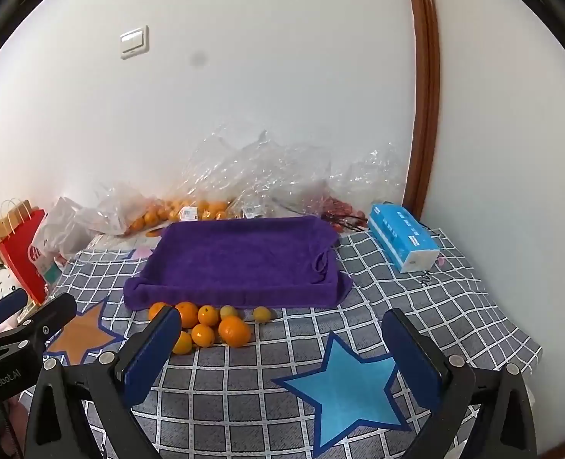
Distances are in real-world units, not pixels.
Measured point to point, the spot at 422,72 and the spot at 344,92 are 0.252 m apart.
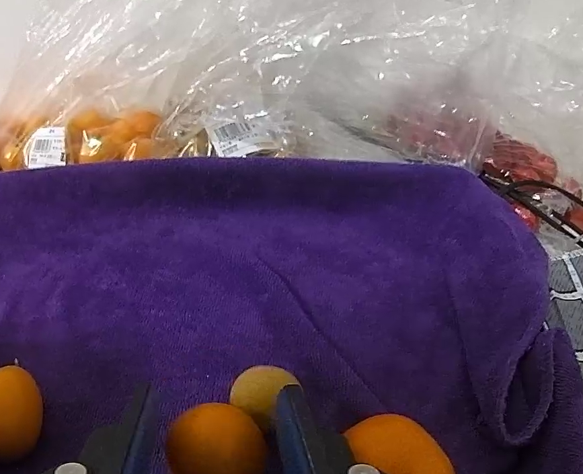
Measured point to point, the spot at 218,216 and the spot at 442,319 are 0.136 m apart.
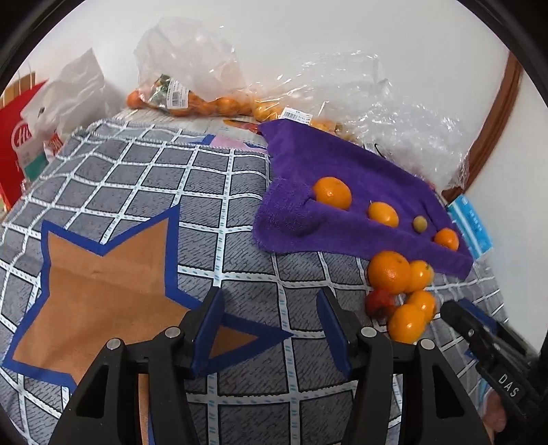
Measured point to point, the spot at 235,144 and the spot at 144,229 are 0.170 m apart.
